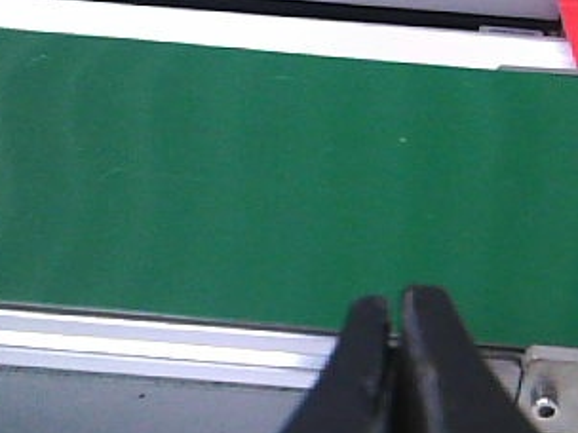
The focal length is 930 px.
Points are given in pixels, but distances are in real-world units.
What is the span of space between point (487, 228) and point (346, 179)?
49 millimetres

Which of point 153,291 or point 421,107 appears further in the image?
point 421,107

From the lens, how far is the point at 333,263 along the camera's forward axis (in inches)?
10.74

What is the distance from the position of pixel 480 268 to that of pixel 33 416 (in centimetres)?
13.3

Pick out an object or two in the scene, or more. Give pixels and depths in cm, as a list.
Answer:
- green conveyor belt (229, 171): 30.8 cm

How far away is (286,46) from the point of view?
20.50 inches

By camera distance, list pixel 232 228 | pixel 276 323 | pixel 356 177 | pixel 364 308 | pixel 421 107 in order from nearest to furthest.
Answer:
pixel 364 308
pixel 276 323
pixel 232 228
pixel 356 177
pixel 421 107

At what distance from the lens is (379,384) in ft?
0.301

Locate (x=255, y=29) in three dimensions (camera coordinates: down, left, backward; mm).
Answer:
(-107, 20, -535)

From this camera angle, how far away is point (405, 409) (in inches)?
3.66

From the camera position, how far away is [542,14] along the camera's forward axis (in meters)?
0.536

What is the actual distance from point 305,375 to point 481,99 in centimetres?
14.0

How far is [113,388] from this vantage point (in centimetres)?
27.1

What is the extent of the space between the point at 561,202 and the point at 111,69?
0.175m

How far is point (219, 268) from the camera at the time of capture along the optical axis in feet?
0.889

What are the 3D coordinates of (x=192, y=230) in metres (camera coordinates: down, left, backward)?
(0.004, 0.028, -0.284)

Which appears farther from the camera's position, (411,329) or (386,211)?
(386,211)

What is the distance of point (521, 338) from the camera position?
249 millimetres
